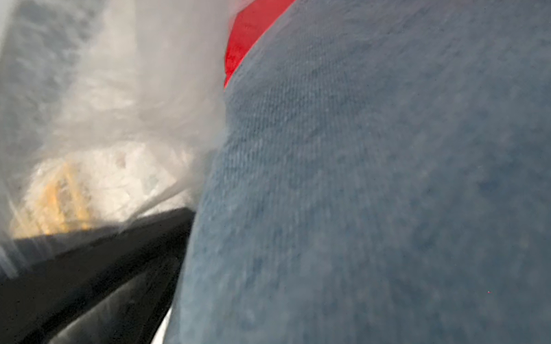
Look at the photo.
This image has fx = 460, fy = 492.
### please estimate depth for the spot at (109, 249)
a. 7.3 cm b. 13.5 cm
b

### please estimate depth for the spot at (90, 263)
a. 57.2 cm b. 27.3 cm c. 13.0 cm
c

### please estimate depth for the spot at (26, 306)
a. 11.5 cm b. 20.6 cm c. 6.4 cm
a

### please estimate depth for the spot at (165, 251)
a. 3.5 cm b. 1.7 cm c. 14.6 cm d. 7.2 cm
c

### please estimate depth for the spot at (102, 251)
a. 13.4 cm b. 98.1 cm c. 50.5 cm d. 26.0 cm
a

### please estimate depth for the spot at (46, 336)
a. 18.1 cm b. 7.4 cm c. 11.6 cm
c

